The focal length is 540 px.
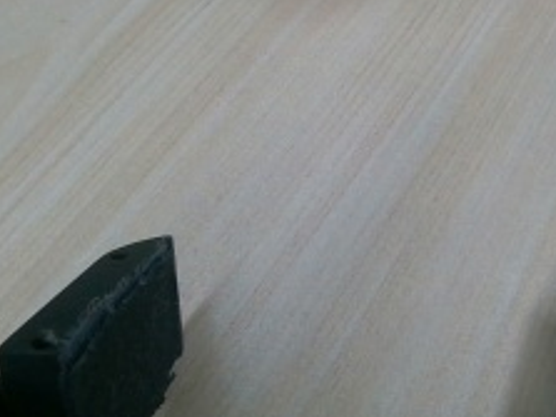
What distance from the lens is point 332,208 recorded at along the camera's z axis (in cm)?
11.7

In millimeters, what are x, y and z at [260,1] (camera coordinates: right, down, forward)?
(-4, -57, 153)

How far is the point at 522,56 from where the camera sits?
13.4 centimetres

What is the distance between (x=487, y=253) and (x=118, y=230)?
0.078m

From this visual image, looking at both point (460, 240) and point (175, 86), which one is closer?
point (460, 240)

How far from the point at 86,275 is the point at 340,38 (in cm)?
9.5

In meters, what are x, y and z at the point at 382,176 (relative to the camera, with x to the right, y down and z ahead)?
(0.024, -0.007, 0.120)

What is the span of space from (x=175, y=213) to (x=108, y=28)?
63 mm

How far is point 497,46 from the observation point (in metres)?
0.137

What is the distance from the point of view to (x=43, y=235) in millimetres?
120

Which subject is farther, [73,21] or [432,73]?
[73,21]

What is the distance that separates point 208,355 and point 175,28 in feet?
0.295

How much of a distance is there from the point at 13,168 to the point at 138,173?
0.029 metres

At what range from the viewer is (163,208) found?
4.75 inches

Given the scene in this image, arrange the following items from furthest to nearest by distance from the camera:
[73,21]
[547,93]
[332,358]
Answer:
1. [73,21]
2. [547,93]
3. [332,358]

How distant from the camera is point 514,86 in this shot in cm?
12.9

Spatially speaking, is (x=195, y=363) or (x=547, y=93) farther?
(x=547, y=93)

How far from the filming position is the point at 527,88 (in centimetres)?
12.9

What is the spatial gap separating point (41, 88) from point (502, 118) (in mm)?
113

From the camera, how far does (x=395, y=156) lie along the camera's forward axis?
0.122m

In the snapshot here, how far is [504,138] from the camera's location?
0.122 meters

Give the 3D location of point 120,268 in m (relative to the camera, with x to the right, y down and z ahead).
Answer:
(-0.022, 0.009, 0.079)

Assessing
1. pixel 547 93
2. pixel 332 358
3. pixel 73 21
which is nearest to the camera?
pixel 332 358
